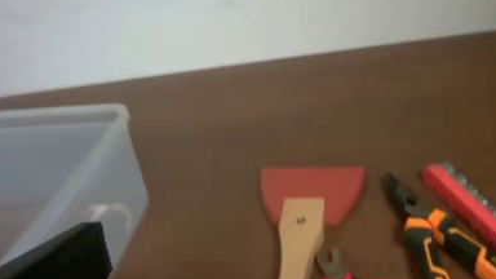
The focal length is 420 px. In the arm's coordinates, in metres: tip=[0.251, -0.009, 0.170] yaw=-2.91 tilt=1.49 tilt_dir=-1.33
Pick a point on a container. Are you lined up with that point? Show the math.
Container: pixel (7, 175)
Going straight down, the gripper lands: below the picture
Gap right in the picture ≈ -0.314 m
Gap up in the picture ≈ 0.249 m
Picture right, in the arm's axes = (cos(yaw), sin(yaw)) = (cos(-2.91), sin(-2.91)) = (-0.973, -0.230)
Picture up, in the arm's axes = (-sin(yaw), cos(yaw)) = (0.230, -0.973)
Move = gap right × picture right + gap up × picture up = -0.314 × (-0.973, -0.230) + 0.249 × (0.230, -0.973) = (0.363, -0.170) m
Target = tip + move = (0.251, -0.009) + (0.363, -0.170) = (0.614, -0.179) m
Distance to move = √(0.363² + (-0.170)²) = 0.401 m
Lined up (within 0.02 m)? 0.401 ≥ 0.02, so no
